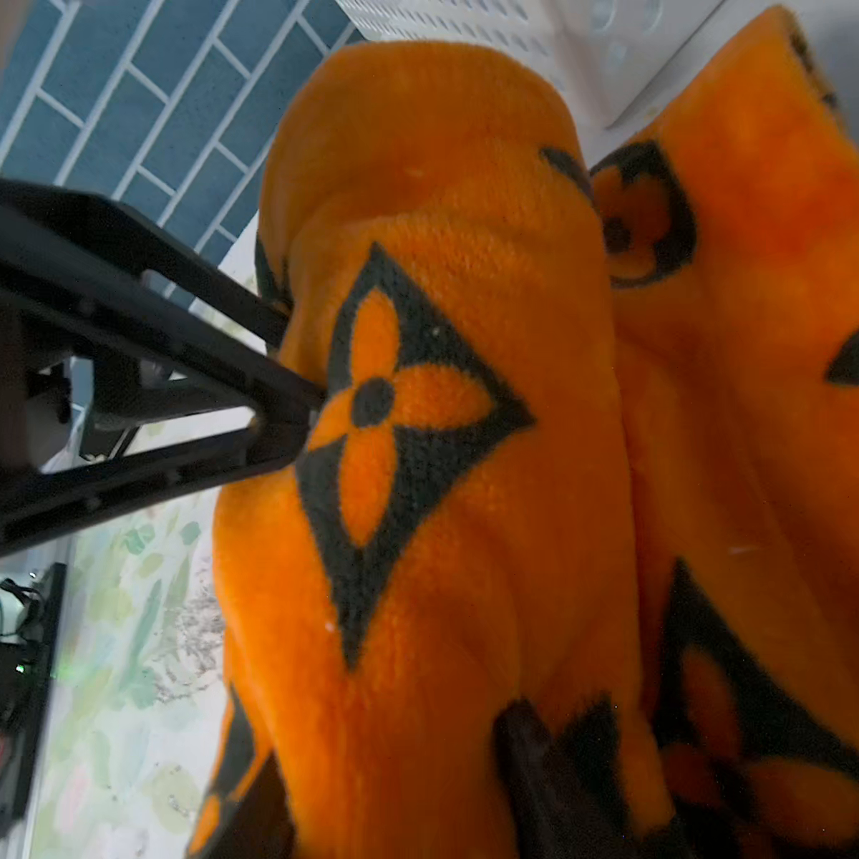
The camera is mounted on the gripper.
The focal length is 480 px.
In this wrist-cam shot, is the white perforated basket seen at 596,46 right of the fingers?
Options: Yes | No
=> Yes
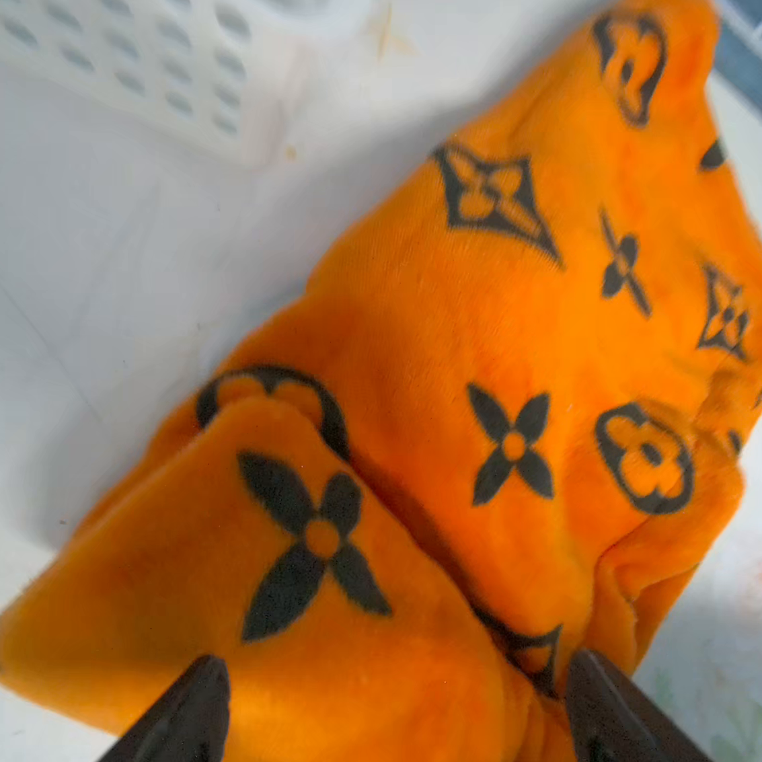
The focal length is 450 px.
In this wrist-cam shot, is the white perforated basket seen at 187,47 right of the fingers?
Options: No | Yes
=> No
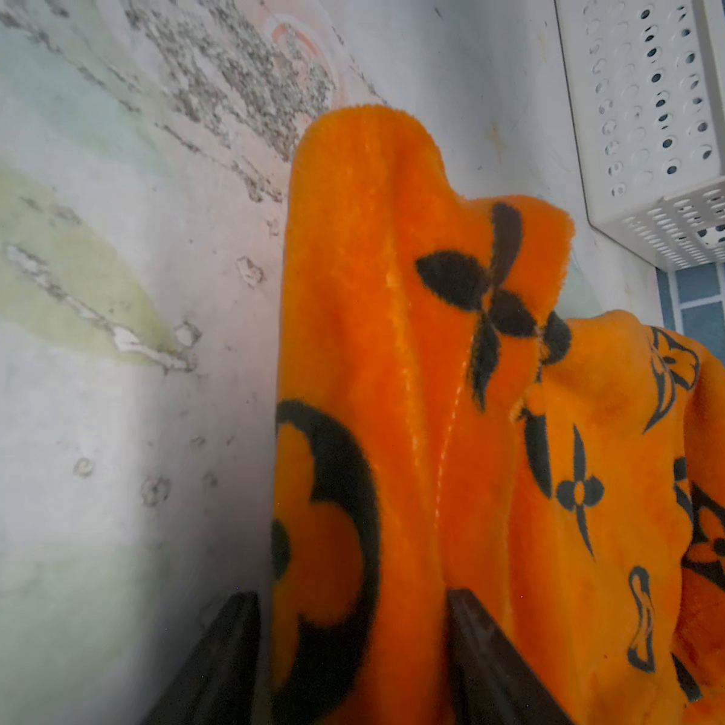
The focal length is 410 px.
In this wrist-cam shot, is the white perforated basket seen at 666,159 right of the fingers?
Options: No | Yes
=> Yes
